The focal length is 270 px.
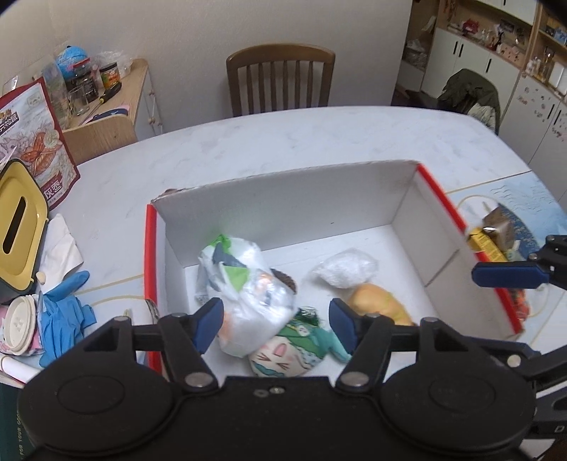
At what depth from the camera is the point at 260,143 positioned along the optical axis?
0.427 metres

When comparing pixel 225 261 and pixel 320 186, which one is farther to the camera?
pixel 320 186

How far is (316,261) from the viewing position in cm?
29.3

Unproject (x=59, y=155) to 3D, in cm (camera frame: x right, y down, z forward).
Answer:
(-37.0, -14.6, 31.5)

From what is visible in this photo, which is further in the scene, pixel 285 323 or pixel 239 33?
pixel 239 33

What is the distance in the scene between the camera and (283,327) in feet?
0.679

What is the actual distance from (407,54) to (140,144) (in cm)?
296.3

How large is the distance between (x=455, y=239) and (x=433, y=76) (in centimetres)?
269.0

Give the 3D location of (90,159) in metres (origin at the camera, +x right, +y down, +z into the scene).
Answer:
(-0.387, -0.170, 0.427)

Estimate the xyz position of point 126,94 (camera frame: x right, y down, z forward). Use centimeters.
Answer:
(-41.6, -40.3, 55.3)

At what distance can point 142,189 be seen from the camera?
1.190ft

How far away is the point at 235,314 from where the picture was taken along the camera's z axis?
0.179 m

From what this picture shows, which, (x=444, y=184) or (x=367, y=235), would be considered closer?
(x=367, y=235)

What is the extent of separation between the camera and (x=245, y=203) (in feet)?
0.781

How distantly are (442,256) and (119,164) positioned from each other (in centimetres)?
50.8

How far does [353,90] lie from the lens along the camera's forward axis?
1.168m

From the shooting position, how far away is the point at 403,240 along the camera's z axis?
0.302 meters

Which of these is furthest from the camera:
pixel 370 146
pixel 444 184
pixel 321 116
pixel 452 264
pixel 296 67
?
pixel 296 67

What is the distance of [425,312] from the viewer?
256mm

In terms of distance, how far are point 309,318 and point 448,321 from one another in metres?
0.157

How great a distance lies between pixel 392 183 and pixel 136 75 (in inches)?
34.26

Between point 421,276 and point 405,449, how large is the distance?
0.909ft

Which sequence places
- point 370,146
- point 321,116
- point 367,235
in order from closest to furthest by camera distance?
point 367,235, point 370,146, point 321,116
